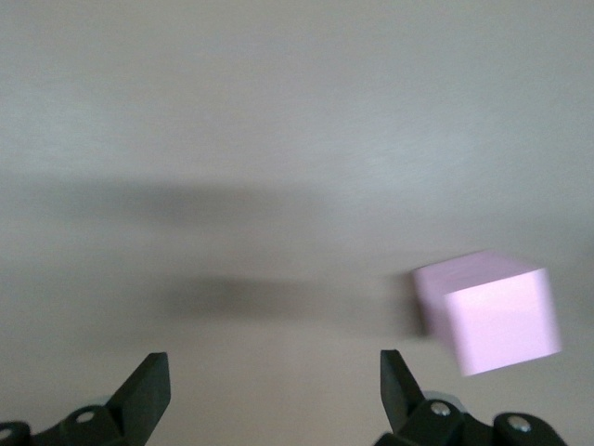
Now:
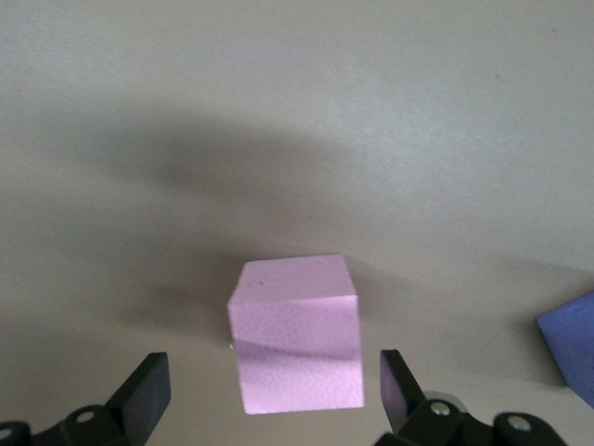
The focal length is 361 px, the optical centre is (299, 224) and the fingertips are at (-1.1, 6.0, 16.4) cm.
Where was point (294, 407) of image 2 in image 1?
[507, 361]
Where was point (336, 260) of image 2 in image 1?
[491, 254]
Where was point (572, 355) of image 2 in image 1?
out of view
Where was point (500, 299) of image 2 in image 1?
out of view
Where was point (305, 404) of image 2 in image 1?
[514, 358]
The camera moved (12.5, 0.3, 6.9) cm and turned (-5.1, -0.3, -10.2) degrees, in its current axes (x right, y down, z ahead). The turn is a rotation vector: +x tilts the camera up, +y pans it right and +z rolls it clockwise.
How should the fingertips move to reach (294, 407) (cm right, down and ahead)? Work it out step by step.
Match in image 1: (507, 361)
Lens distortion: small
Corrected for the turn = (507, 361) rotated by (5.1, 0.3, 10.2) degrees = (479, 359)
Disparity in x = 479 - 294 = 185 px
Pixels from centre = 479 - 299 = 180 px
Depth = (focal length * move right - pixels from centre * move ahead) / disparity = (361 * 12.5 - 180 * 6.9) / 185 = (4512.5 - 1242) / 185 = 3270.5 / 185 = 17.7 cm
Right of the camera = (x - centre x) * depth / focal length = (294 - 299) * 17.7 / 361 = -0.2 cm
Down from the camera = (y - centre y) * depth / focal length = (407 - 224) * 17.7 / 361 = 9.0 cm
From the fingertips = (right, down, depth) - fingertips = (-0.2, 9.0, 17.7) - (-1.1, 6.0, 16.4) = (0.9, 3.0, 1.3) cm
Between the fingers? no
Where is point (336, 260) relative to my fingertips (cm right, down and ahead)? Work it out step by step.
Match in image 1: (491, 254)
Lens distortion: small
Corrected for the turn = (491, 254) rotated by (5.1, 0.3, 10.2) degrees = (486, 256)
Disparity in x = 486 - 336 = 150 px
Pixels from centre = 486 - 299 = 187 px
Depth = (focal length * move right - pixels from centre * move ahead) / disparity = (361 * 12.5 - 187 * 6.9) / 150 = (4512.5 - 1290.3) / 150 = 3222.2 / 150 = 21.5 cm
Right of the camera = (x - centre x) * depth / focal length = (336 - 299) * 21.5 / 361 = 2.2 cm
Down from the camera = (y - centre y) * depth / focal length = (260 - 224) * 21.5 / 361 = 2.1 cm
From the fingertips = (right, down, depth) - fingertips = (2.2, 2.1, 21.5) - (-1.1, 6.0, 16.4) = (3.3, -3.9, 5.1) cm
Between the fingers? no
